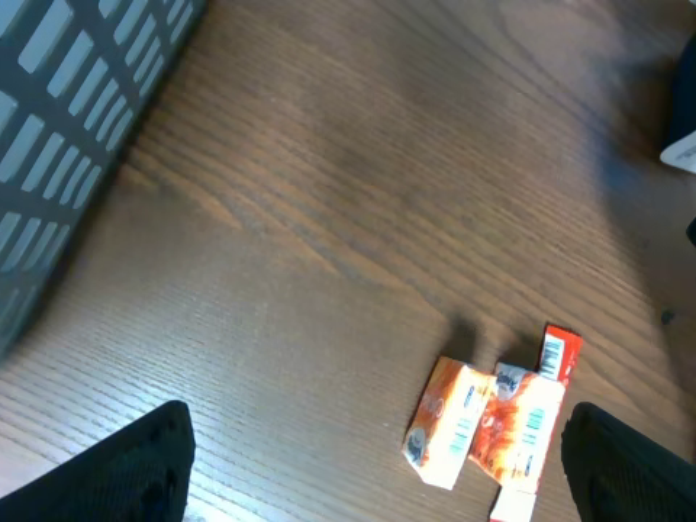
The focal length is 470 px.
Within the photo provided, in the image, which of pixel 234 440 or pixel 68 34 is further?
pixel 234 440

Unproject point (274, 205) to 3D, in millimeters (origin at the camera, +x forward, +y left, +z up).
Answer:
(329, 50, 38)

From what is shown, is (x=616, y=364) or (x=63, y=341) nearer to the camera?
(x=63, y=341)

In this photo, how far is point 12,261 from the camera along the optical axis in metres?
0.214

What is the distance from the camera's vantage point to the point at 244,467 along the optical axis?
1.037 ft

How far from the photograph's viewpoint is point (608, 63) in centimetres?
37.8

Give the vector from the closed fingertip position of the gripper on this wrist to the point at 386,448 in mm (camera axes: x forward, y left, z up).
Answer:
(236, -23, -99)

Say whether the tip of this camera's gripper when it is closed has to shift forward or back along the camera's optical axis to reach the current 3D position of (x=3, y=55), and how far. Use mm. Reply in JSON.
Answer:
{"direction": "forward", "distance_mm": 48}

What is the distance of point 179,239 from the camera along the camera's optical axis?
1.043ft

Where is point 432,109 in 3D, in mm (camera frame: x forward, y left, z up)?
(351, -64, 114)

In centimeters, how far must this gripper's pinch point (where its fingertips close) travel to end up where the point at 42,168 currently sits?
18.0

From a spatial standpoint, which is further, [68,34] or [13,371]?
[13,371]

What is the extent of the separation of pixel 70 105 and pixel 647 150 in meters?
0.408

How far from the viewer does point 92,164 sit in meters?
0.250

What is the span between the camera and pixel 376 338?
335 mm

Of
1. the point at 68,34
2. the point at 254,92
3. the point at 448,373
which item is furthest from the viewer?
the point at 254,92

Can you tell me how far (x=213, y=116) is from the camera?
0.326 meters

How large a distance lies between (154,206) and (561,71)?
32.7 centimetres

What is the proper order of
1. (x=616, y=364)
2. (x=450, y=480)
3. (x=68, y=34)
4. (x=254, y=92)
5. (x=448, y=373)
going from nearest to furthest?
(x=68, y=34) → (x=450, y=480) → (x=448, y=373) → (x=254, y=92) → (x=616, y=364)

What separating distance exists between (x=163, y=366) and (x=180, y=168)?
0.130 meters

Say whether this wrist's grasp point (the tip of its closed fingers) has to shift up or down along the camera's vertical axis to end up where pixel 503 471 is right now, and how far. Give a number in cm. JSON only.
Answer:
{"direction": "down", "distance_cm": 10.0}

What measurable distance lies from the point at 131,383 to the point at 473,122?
30.2 cm

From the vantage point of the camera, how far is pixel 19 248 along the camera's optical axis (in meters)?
0.215

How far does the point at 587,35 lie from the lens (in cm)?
37.6

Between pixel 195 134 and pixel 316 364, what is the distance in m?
0.177

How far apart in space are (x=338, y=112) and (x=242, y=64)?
73 millimetres

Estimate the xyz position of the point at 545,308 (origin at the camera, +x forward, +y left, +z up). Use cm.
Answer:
(35.6, -15.4, -3.7)
